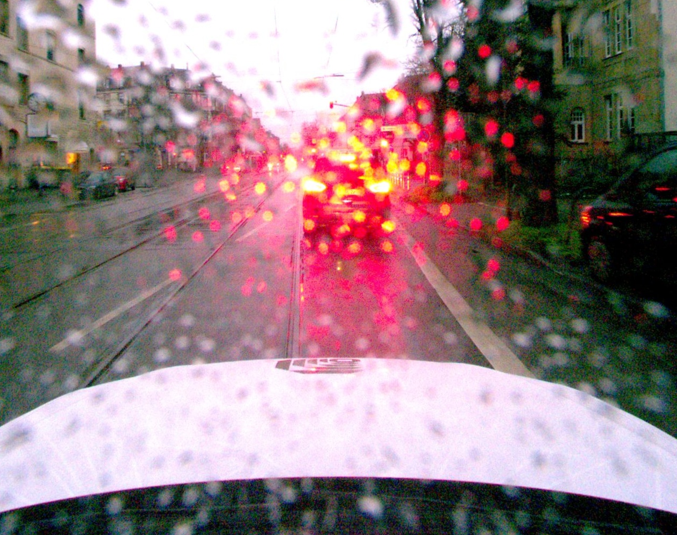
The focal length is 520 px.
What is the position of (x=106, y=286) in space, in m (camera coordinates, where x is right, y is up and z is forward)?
(-2.91, -0.21, 6.50)

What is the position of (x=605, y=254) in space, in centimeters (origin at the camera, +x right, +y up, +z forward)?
(340, 22, 695)

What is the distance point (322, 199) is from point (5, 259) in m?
5.75

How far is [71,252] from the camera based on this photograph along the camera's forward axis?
363 inches

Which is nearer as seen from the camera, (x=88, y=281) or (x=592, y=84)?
(x=88, y=281)

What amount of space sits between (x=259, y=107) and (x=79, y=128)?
1783 cm

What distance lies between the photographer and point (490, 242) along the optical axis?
10650 millimetres

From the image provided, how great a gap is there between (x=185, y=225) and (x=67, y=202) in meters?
13.9

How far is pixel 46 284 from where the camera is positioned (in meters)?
6.86

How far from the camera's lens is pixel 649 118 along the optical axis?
72.1 feet

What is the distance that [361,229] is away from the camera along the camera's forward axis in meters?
10.5

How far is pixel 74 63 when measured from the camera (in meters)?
36.5

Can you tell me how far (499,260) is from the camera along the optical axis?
8685 millimetres

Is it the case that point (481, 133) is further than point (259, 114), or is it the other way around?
point (259, 114)

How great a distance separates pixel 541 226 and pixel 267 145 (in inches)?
1722

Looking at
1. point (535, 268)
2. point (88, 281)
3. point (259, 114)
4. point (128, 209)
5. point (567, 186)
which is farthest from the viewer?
point (259, 114)

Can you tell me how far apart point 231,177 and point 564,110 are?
111 ft

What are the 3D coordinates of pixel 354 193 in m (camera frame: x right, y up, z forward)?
(0.29, 1.49, 10.38)

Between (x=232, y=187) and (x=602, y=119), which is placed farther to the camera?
(x=232, y=187)

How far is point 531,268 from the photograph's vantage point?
8010 millimetres

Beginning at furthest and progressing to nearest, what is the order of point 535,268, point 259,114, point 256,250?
point 259,114 > point 256,250 > point 535,268

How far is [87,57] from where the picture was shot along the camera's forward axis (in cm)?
3866

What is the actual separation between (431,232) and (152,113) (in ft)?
184
